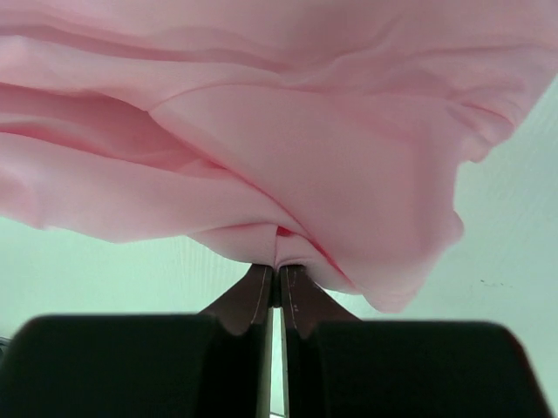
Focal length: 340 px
Seen from the camera, point x=338, y=309 lies at a depth of 3.1 inches.
The Euclidean distance from point x=338, y=309 to point x=62, y=310 measures 14.7 inches.
Point x=62, y=310 is farther from the camera than point x=258, y=37 by 7.5 inches.
Relative to the camera, point x=527, y=50 sits at a depth of 5.6 inches.
For point x=181, y=388 versus point x=238, y=45, closer to the camera is point x=181, y=388.
The actual distance between point x=486, y=105 and point x=258, y=37 is close to 4.4 inches.
Point x=527, y=50 and point x=238, y=45 sit about 5.0 inches from each other.
Along the camera's viewing axis, point x=486, y=105 is 6.1 inches out.
